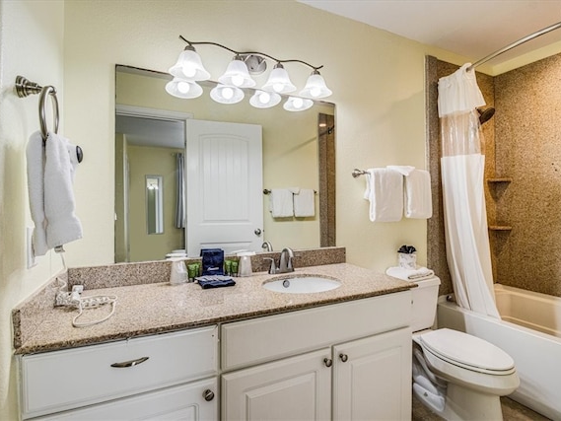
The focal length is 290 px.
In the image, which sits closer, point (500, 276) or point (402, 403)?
point (402, 403)

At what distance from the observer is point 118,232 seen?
1.37m

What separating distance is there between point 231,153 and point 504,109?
247 centimetres

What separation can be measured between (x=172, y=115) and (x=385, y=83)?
148cm

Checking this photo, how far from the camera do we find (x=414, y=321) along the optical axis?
1.84 m

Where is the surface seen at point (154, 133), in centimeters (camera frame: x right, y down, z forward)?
(-62, -38, 145)

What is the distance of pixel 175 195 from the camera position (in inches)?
58.6

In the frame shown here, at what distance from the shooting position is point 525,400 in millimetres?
1777

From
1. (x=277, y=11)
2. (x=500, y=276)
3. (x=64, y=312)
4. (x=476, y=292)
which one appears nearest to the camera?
(x=64, y=312)

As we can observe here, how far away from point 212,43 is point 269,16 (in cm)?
44

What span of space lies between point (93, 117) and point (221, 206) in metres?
0.71

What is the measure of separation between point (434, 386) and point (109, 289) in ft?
6.23

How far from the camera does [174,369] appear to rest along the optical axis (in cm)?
92

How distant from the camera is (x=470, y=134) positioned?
82.8 inches

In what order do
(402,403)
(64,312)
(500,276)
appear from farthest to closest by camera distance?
(500,276), (402,403), (64,312)

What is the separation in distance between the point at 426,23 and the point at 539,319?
7.68ft

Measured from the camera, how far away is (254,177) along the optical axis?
1.68m

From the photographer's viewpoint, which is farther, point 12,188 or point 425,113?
point 425,113

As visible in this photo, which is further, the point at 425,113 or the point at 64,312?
the point at 425,113

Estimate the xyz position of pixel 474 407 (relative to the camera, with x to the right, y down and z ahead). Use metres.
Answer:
(1.03, 1.04, 1.55)

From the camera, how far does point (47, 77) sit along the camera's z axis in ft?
3.56

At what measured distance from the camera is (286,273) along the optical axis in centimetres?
159

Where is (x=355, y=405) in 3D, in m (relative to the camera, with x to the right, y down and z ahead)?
(0.32, 0.84, 1.26)
